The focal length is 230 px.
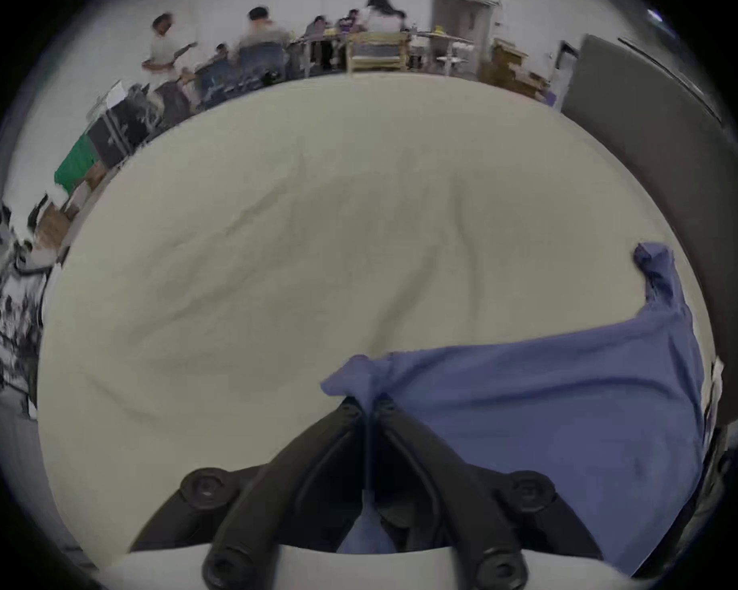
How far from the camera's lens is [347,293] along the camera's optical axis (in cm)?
16.0

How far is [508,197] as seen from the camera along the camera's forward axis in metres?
0.207

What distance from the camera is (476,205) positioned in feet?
0.650

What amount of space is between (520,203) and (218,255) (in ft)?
1.037

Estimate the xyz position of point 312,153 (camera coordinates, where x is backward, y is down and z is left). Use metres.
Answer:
(-0.252, -0.182, 0.073)

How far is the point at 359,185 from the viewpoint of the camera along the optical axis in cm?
21.4

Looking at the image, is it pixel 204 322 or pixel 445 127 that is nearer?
pixel 204 322

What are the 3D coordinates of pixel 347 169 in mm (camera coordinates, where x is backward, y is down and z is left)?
(-229, -140, 24)

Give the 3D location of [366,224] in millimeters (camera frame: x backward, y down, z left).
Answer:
(-187, -60, 2)

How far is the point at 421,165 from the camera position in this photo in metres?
0.230

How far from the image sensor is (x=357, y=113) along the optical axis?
31.9 cm

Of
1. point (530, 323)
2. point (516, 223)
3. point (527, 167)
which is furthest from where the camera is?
point (527, 167)

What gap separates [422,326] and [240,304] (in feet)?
0.449

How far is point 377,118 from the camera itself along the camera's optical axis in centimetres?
30.4

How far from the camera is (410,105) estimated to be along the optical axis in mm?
343

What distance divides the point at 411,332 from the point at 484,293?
6.4 centimetres

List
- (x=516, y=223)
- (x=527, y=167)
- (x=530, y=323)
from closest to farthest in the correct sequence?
1. (x=530, y=323)
2. (x=516, y=223)
3. (x=527, y=167)

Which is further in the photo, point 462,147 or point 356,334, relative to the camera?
point 462,147

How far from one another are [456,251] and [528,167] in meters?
0.230

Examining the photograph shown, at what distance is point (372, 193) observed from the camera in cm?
20.6

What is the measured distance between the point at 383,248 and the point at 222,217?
18.5 cm

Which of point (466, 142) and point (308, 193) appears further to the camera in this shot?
point (466, 142)

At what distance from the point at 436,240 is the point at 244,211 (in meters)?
0.194
